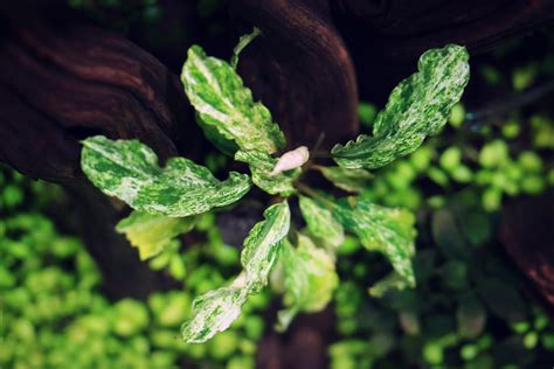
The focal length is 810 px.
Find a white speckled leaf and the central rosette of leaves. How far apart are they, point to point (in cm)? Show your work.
White speckled leaf: pixel (156, 181), depth ~ 14.4 cm
Central rosette of leaves: pixel (282, 178), depth ~ 14.9 cm
Offset in the image plane ~ 2.3 cm
Depth offset = 14.9 - 14.4 = 0.5 cm
Straight-line distance = sqrt(offset in the image plane**2 + depth offset**2) = sqrt(2.3**2 + 0.5**2) = 2.4 cm
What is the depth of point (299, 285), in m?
0.168
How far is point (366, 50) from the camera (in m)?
0.167
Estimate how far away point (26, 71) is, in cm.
14.1
